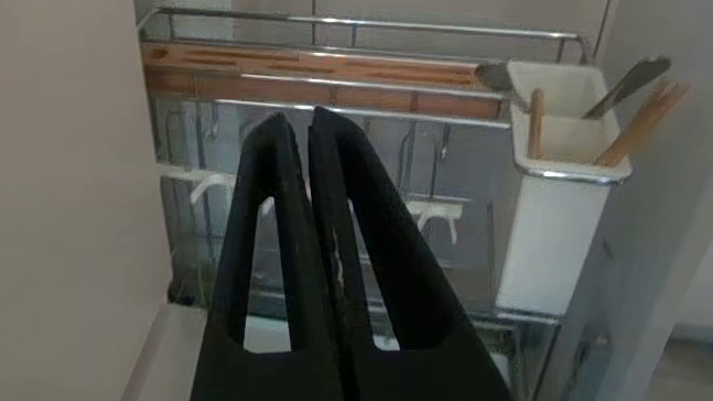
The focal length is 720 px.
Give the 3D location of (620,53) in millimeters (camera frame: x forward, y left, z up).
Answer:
(725, -248, 142)

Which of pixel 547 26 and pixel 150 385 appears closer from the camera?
pixel 150 385

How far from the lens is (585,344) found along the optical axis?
0.705 m

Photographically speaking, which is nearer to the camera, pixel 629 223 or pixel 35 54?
pixel 35 54

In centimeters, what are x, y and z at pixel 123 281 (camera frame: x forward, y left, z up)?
(50.4, 16.9, -5.9)

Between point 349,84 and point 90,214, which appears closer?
point 90,214

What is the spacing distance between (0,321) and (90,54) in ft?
0.535

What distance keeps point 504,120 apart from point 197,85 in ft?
0.907

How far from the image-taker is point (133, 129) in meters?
0.491

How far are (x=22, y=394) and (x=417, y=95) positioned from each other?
0.407m

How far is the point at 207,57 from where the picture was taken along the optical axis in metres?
0.672

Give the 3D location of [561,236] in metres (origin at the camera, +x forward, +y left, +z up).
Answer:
(0.593, -0.157, -0.027)

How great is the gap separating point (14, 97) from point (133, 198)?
19.6cm

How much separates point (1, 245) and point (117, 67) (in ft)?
0.538

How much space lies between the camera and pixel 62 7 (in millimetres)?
353

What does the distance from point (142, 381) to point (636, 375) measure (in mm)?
405

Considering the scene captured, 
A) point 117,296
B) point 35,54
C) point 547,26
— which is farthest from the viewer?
point 547,26

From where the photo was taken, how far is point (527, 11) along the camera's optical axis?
82.7 centimetres

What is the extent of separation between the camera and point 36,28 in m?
0.328

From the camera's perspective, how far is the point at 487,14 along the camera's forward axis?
2.741 feet

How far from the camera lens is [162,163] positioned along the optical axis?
26.34 inches

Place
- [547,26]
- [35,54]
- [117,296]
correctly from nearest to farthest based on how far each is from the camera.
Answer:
[35,54], [117,296], [547,26]

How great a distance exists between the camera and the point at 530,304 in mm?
650
